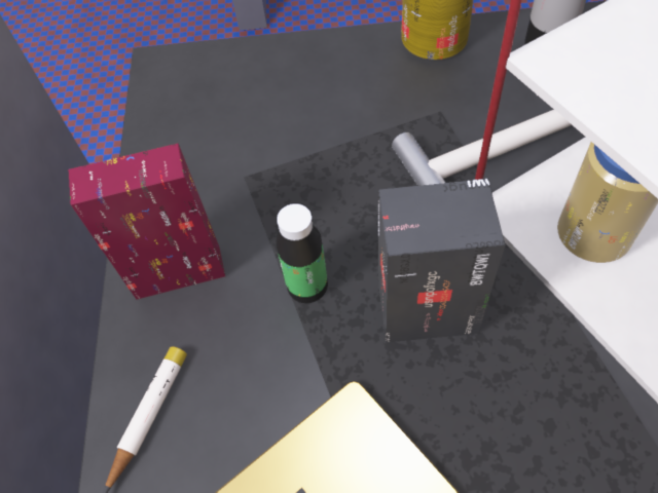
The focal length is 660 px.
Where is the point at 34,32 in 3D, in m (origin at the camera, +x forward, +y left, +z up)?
(2.010, 0.895, 0.651)

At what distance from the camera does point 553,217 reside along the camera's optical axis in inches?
27.86

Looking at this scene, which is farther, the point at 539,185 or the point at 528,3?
the point at 528,3

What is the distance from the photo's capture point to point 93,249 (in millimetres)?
1105

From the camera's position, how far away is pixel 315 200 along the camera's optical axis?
0.751 metres

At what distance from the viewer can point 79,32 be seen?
199.6cm

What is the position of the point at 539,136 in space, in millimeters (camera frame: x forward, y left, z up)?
(761, -243, 128)

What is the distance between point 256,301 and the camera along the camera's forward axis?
0.690 metres

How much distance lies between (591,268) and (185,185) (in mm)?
413

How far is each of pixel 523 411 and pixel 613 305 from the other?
0.471ft

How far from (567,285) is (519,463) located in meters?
0.187

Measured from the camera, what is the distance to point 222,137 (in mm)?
813

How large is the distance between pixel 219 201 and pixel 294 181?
0.295 feet

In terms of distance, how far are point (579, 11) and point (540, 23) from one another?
0.046 metres

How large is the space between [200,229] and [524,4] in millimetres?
1636

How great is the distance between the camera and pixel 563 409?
608 millimetres

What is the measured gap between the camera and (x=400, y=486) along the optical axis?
57.0 centimetres

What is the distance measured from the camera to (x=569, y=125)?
2.536ft

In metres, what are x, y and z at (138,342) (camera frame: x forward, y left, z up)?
(0.674, 0.195, -0.098)
